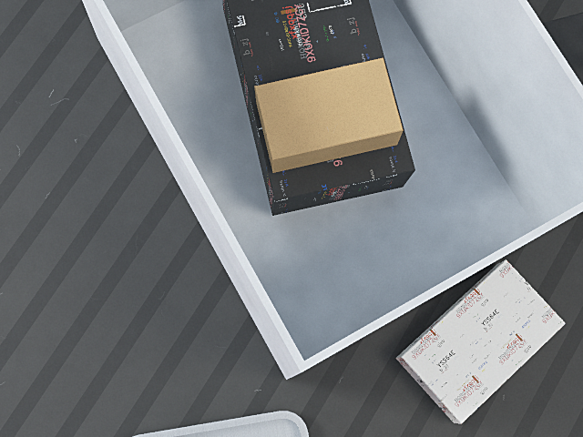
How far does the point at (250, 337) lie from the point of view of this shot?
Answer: approx. 0.823 metres
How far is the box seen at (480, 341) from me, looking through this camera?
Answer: approx. 0.803 metres
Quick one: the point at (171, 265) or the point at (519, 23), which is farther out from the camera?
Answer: the point at (171, 265)
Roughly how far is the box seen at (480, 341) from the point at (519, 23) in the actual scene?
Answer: approx. 0.299 metres
